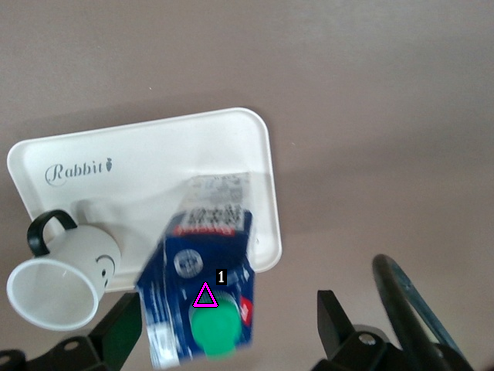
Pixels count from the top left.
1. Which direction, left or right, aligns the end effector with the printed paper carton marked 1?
Left.
